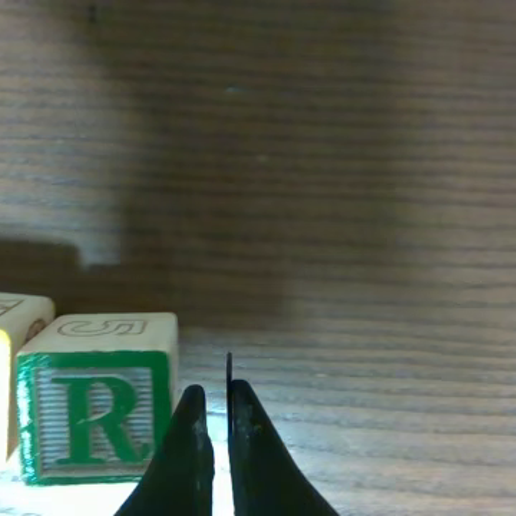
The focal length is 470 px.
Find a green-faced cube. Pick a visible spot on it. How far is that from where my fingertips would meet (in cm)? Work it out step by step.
Where the fingertips would meet: at (206, 426), depth ≈ 9.5 cm
Green-faced cube: at (99, 360), depth ≈ 8.9 cm
Forward = object depth - fingertip depth = 8.9 - 9.5 = -0.6 cm
Right of the fingertips ≈ -2.1 cm
Down from the fingertips ≈ -1.5 cm
Straight-line distance = sqrt(forward^2 + right^2 + down^2) = sqrt((-0.6)^2 + (-2.1)^2 + (-1.5)^2) = 2.6 cm
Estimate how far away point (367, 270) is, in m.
0.119
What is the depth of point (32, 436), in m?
0.090
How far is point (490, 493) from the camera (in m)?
0.127
